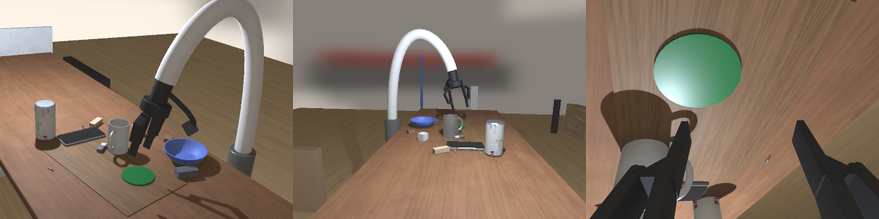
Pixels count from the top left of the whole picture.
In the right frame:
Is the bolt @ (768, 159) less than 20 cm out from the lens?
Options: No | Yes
No
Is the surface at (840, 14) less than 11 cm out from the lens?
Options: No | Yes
No
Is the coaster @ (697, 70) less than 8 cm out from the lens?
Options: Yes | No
No
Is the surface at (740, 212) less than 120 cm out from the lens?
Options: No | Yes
Yes
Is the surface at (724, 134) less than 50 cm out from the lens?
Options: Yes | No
Yes
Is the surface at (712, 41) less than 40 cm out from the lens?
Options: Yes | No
Yes
